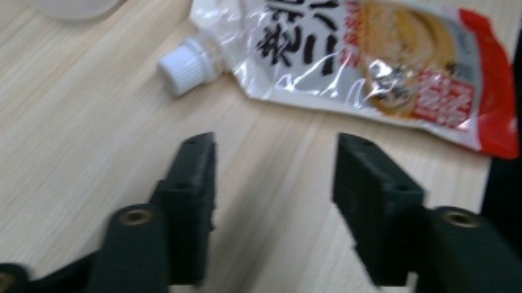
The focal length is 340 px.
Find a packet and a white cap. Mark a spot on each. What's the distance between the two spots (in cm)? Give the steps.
Packet: pixel (329, 46), depth ≈ 15.3 cm
White cap: pixel (187, 68), depth ≈ 14.2 cm
Offset across the image ≈ 6.3 cm
Depth offset = 15.3 - 14.2 = 1.1 cm
Straight-line distance = √(offset across the image² + depth offset²) = √(6.3² + 1.1²) = 6.4 cm
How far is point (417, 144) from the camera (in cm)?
16.0
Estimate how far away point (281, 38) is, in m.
0.15
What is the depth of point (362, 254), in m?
0.08
